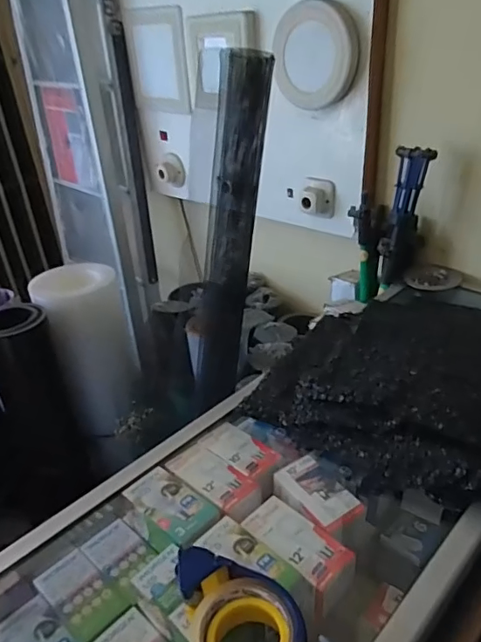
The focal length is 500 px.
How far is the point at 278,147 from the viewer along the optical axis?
1319 millimetres

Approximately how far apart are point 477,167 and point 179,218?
107.8 cm

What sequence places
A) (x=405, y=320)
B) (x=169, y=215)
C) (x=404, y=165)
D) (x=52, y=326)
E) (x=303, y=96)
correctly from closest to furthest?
(x=405, y=320)
(x=404, y=165)
(x=303, y=96)
(x=52, y=326)
(x=169, y=215)

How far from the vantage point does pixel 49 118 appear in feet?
6.038

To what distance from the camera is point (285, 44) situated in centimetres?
112.4

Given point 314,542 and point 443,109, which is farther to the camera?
point 443,109

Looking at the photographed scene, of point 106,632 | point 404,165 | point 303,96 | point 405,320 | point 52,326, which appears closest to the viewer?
point 106,632

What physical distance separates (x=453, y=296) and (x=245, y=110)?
0.640m

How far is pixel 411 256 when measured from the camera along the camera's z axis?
1192 millimetres

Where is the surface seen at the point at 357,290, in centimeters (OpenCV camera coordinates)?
(29.1, -7.3, 125.3)

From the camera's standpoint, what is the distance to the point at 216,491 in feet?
2.109

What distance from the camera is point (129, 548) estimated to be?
642 mm

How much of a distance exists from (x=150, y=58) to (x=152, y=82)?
6.7cm

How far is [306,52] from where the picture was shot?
110.3 centimetres

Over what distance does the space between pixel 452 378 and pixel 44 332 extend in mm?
1075

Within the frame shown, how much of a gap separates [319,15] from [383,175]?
360 mm

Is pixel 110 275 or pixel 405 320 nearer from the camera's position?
pixel 405 320

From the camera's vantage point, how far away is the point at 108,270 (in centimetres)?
153.9

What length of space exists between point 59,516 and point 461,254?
970 millimetres

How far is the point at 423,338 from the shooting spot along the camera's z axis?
0.783 metres

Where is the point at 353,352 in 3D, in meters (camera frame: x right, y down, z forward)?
(0.178, 0.051, 0.786)

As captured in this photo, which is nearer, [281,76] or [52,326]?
[281,76]

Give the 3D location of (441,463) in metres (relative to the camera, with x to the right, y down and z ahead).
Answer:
(0.243, 0.173, 0.595)
